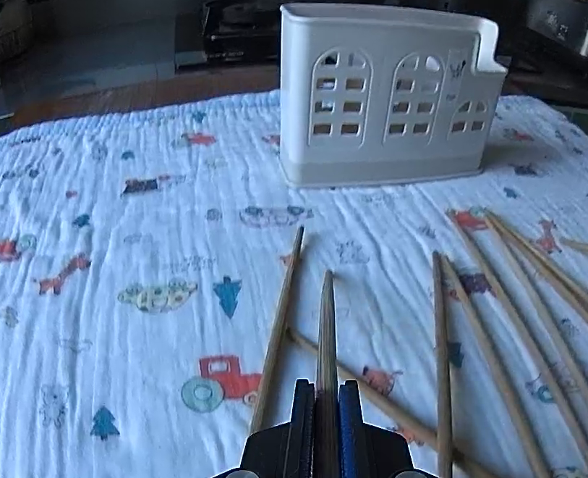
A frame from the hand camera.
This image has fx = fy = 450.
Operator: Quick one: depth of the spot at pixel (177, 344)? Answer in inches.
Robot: 9.6 in
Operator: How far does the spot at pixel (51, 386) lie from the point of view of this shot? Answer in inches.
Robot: 8.5 in
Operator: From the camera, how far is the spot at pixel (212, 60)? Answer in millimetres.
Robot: 685 mm
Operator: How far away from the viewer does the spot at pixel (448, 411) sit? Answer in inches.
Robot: 7.8 in
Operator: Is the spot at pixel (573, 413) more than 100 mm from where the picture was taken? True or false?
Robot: True
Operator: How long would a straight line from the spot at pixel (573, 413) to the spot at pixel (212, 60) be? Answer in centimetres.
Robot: 68.6 cm
